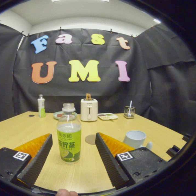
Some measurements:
depth to the table at <5, 133> - 210 millimeters
distance from camera to pixel <81, 162> - 192 millimeters
spatial distance the table at <5, 133> to pixel <100, 112> - 862 millimeters
pixel <3, 94> depth estimate - 500 millimeters
pixel <71, 93> z-depth - 864 millimeters
